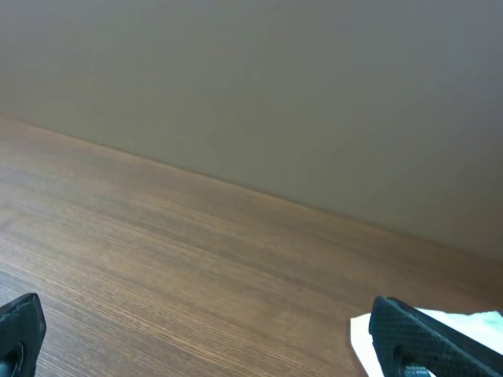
[INFO] in-plane offset from the tool axis to the white garment at (486, 328): 30.7 cm right; 23.3 cm down.
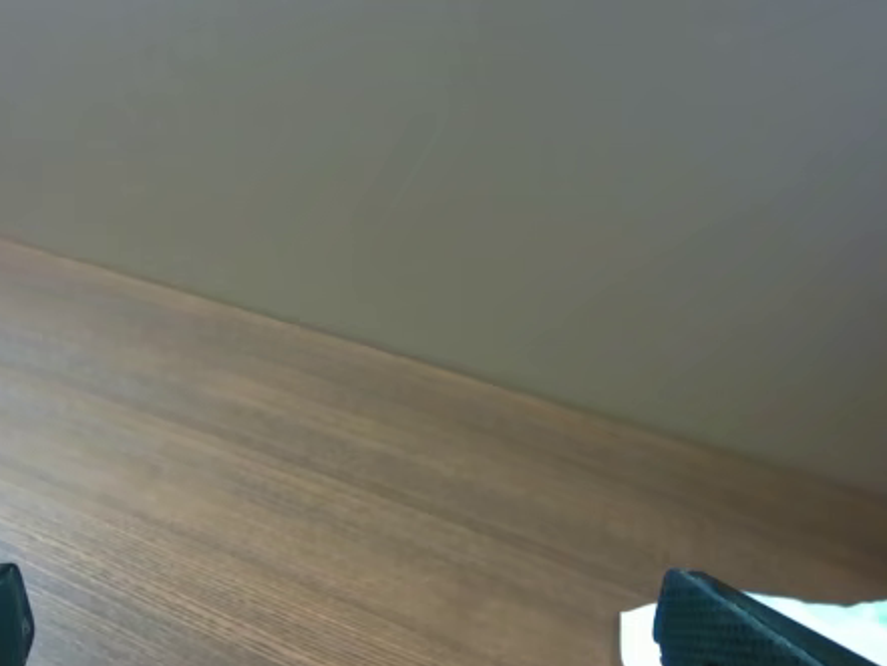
[INFO] in-plane offset from the tool axis to the white garment at (879, 630): 30.7 cm right; 23.3 cm down.
